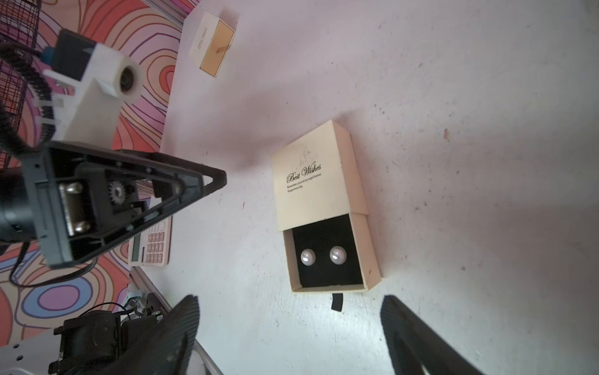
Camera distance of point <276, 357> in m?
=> Around 0.230m.
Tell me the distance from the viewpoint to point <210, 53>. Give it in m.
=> Around 0.409m.
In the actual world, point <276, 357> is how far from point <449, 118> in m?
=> Around 0.271m.
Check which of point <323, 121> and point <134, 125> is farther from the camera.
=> Point <134, 125>.
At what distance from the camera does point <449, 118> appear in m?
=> Around 0.163m.
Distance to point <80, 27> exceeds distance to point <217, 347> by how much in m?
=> Around 0.213m.
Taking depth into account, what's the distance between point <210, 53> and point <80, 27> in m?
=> Around 0.389m.
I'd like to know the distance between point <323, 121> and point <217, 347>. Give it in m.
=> Around 0.320m.
